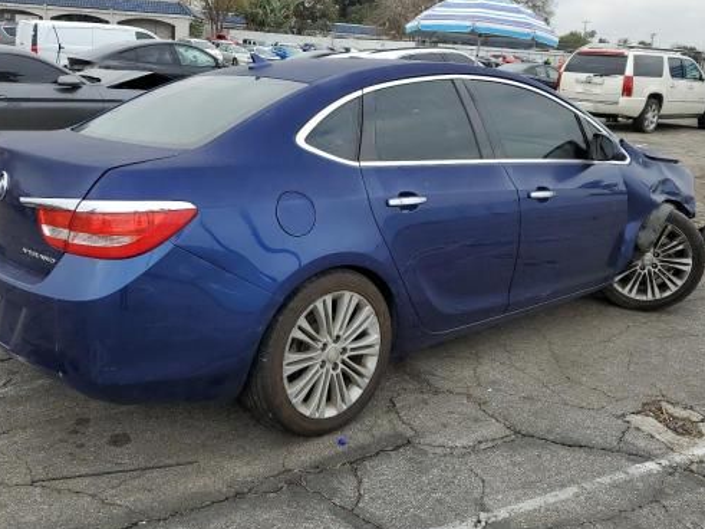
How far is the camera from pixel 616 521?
284 centimetres

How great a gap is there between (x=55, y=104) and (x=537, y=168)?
6.18 m

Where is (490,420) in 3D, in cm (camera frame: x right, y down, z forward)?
(63, 71, 357)

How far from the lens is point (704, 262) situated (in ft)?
16.6

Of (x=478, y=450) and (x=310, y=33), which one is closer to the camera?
(x=478, y=450)

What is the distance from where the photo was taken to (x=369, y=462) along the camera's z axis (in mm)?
3155

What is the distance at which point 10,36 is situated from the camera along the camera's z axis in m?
27.4

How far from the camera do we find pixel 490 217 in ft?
12.1

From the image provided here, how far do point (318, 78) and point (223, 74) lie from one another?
2.41ft

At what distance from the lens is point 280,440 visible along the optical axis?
10.8 ft

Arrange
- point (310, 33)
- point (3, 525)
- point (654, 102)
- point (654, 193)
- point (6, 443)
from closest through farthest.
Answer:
point (3, 525) → point (6, 443) → point (654, 193) → point (654, 102) → point (310, 33)

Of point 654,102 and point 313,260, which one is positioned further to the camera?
point 654,102

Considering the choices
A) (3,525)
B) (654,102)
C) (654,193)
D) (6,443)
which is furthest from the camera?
(654,102)

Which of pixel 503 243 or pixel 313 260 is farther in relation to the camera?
pixel 503 243

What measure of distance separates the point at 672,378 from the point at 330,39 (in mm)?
64356

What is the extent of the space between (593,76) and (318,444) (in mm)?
15061

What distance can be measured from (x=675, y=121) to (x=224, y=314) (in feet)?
70.6

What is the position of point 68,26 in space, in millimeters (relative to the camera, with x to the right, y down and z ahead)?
(-6478, -5414, 17333)

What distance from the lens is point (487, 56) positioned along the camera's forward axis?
119 ft

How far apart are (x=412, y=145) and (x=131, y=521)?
196cm

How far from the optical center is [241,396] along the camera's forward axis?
313cm

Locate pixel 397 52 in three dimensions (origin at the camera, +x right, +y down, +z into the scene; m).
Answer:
(0.56, -2.66, 9.70)

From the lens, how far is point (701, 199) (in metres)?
9.57
